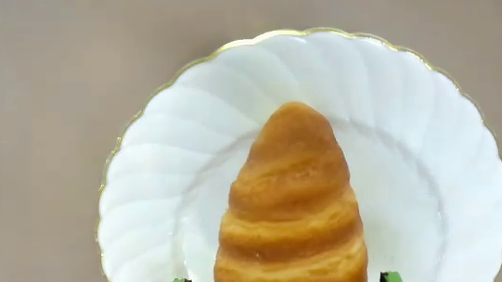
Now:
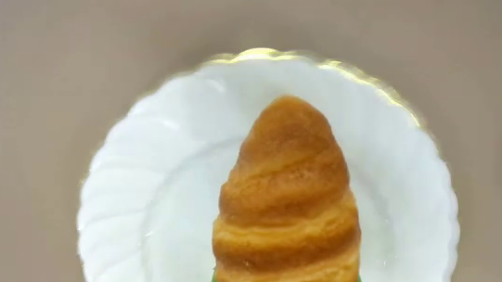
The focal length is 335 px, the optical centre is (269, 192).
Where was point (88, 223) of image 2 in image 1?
[114, 205]
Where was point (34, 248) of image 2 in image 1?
[43, 230]
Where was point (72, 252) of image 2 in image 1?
[88, 238]
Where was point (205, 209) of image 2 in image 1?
hidden
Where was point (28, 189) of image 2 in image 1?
[40, 163]
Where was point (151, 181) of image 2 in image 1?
[196, 160]
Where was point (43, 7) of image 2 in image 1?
out of view
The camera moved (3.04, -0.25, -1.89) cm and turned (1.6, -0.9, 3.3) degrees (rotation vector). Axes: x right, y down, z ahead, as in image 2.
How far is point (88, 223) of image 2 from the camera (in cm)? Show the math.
In image 1: (114, 205)
Lens distortion: too large to triangulate
Estimated depth ≈ 17.1 cm
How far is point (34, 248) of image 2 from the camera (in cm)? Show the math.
In image 1: (43, 230)
Lens distortion: too large to triangulate
Estimated depth ≈ 19.5 cm
